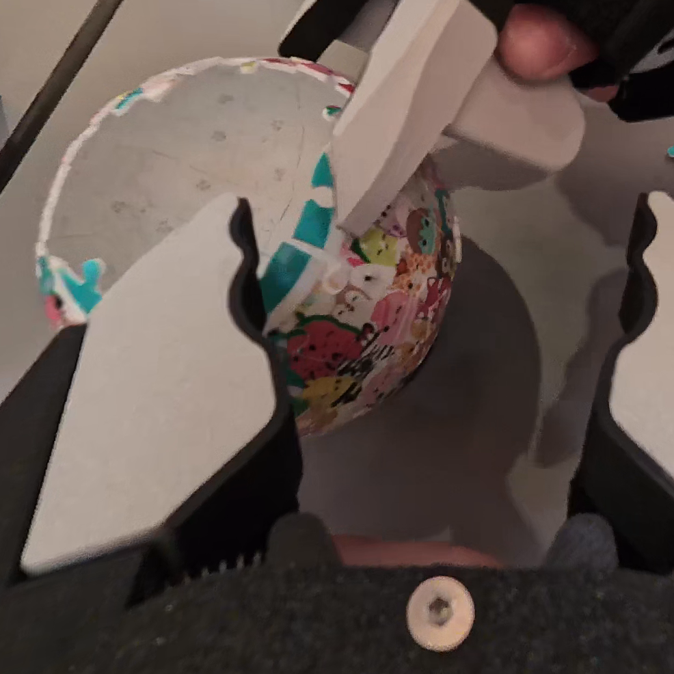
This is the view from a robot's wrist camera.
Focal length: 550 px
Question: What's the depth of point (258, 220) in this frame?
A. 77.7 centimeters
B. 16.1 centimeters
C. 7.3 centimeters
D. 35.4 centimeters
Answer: B.

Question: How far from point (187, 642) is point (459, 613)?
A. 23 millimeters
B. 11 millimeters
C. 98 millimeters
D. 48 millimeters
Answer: A.

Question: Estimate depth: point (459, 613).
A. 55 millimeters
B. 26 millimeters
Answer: A.

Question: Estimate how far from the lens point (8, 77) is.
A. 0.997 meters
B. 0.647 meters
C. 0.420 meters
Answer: C.

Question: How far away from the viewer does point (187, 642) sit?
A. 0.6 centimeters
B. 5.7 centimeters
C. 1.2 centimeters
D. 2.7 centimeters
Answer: B.

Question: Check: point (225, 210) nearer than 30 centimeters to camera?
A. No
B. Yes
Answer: B.

